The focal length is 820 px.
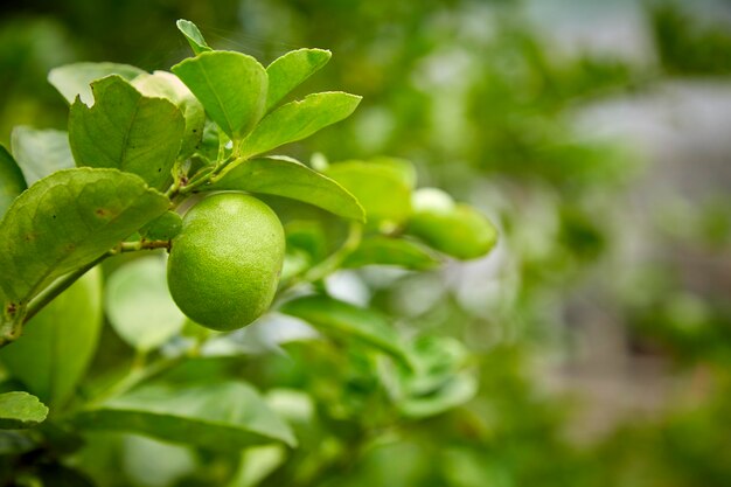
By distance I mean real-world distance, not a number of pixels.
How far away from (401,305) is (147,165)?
3.03 ft

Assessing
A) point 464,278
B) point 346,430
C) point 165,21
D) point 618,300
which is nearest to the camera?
point 346,430

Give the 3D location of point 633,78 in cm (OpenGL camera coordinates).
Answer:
(42, 26, -127)

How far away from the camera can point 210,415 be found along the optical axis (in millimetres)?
404

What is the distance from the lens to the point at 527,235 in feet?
4.75

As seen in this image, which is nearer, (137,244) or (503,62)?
(137,244)

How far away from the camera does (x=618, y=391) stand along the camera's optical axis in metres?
3.21

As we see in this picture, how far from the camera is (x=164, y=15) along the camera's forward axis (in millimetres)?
993

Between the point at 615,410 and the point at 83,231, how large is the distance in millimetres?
2530

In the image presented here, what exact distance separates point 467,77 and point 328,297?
89 cm

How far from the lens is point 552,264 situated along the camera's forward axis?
1.43 m

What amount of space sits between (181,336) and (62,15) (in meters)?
0.67

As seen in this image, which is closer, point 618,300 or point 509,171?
point 509,171

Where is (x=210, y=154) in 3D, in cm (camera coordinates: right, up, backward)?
(-6, 4, -33)

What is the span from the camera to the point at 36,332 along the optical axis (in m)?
0.43

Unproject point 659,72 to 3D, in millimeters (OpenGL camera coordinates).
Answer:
(461, 268, -1286)

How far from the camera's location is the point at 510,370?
1.16 metres

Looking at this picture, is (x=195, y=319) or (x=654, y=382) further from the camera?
(x=654, y=382)

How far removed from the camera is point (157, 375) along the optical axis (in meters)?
0.49

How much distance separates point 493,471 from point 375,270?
1.83 ft

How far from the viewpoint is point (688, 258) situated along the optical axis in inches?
123

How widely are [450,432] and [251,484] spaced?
241 mm

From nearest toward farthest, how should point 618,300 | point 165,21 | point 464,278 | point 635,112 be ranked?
point 165,21, point 464,278, point 618,300, point 635,112
